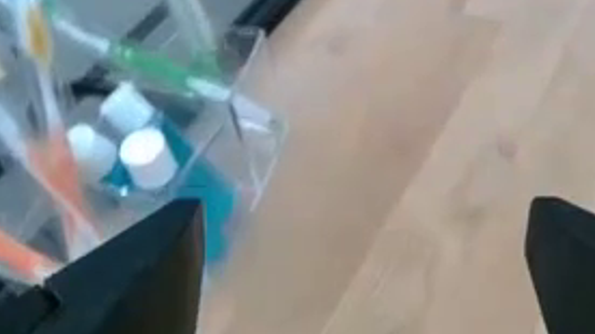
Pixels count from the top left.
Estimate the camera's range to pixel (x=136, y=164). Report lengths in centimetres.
approx. 32.9 centimetres
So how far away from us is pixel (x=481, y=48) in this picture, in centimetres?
approx. 46.2 centimetres
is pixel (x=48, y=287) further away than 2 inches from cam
yes
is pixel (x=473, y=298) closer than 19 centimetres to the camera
no
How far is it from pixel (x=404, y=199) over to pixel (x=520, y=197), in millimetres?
approx. 63 millimetres
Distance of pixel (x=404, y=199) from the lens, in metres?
approx. 0.399 metres
